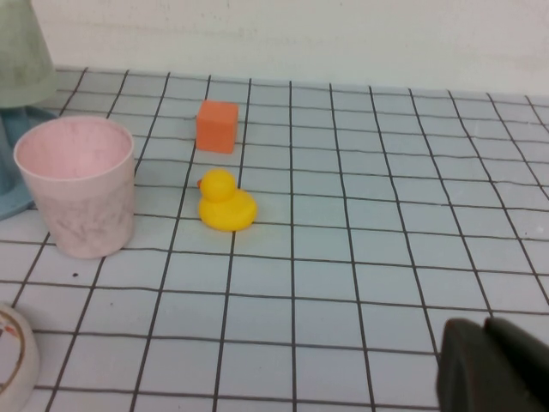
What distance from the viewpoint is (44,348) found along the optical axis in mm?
313

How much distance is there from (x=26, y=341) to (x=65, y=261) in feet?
0.26

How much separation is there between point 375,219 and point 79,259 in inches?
9.00

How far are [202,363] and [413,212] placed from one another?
0.22 meters

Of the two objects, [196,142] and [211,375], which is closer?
[211,375]

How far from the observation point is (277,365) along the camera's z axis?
0.32 m

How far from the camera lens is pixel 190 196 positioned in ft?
1.40

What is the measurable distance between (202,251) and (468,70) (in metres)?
0.38

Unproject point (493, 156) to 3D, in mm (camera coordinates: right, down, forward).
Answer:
(217, -54, 501)

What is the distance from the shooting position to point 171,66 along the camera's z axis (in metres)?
0.57

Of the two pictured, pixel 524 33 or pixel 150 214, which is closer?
pixel 150 214

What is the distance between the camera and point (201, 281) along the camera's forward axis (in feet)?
1.18

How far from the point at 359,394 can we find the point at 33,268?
23.0 centimetres

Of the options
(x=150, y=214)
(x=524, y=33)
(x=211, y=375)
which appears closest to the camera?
(x=211, y=375)

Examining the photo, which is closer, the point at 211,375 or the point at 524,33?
the point at 211,375

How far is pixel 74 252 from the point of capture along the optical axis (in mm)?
367

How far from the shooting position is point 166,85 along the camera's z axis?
1.806ft

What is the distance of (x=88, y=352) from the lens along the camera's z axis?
31.4cm

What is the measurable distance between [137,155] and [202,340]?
0.20 metres

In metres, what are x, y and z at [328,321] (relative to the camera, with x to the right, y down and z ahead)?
(0.041, 0.072, 0.344)

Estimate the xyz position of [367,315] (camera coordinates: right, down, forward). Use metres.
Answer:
(0.068, 0.069, 0.350)

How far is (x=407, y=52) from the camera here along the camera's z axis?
1.854 ft

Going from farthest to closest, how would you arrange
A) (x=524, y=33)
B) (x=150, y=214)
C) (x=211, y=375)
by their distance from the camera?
1. (x=524, y=33)
2. (x=150, y=214)
3. (x=211, y=375)
